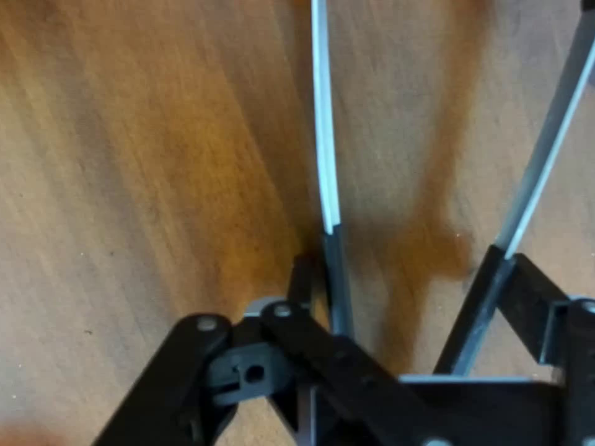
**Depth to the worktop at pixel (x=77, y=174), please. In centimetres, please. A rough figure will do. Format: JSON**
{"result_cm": 15}

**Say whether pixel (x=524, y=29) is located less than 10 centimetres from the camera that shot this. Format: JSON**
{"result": false}

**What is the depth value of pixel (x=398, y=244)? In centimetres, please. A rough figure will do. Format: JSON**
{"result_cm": 17}

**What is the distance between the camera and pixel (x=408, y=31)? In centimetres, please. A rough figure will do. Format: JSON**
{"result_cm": 15}

